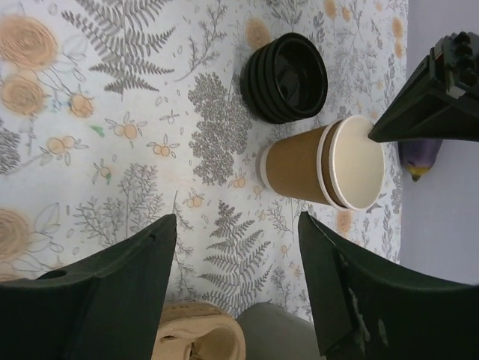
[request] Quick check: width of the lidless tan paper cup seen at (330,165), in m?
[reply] 0.075
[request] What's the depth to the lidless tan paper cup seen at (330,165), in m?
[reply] 0.245
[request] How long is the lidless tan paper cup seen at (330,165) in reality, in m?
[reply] 0.117
